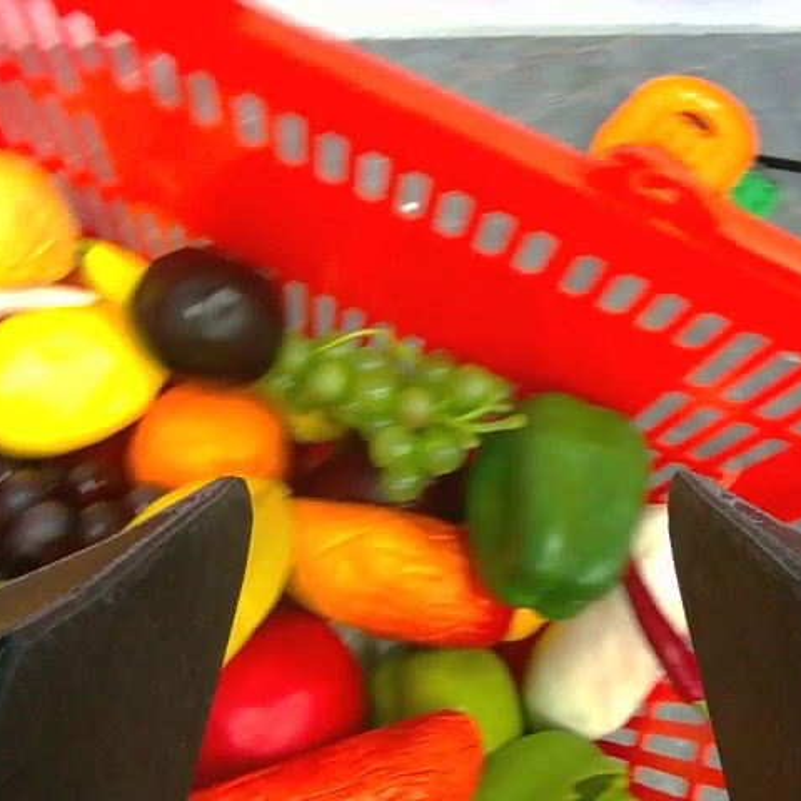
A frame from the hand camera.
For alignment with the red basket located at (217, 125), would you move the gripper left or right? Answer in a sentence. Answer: It's left for the red basket.
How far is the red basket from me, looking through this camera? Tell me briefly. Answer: 0.259 m from the camera.
